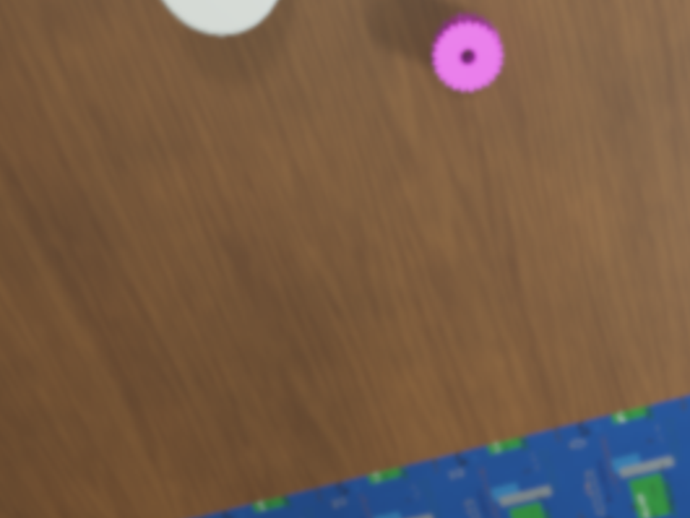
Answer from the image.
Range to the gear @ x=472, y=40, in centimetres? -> Depth: 37 centimetres.
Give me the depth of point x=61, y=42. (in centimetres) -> Approximately 40 centimetres.
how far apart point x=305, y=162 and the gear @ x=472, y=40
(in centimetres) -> I'd say 8 centimetres.
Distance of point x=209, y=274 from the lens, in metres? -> 0.44 metres from the camera.
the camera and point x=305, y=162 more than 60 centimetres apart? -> No
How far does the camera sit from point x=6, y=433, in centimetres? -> I'd estimate 48 centimetres.
